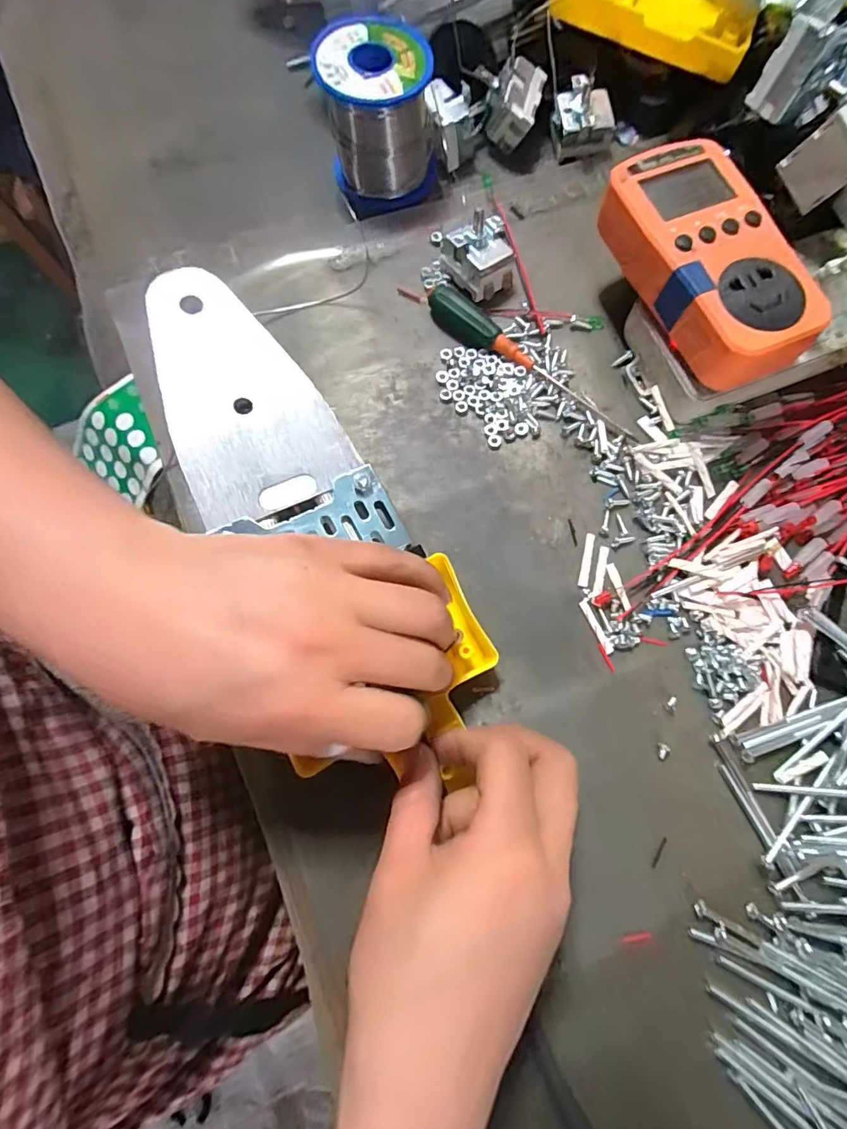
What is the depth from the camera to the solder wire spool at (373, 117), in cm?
30.2
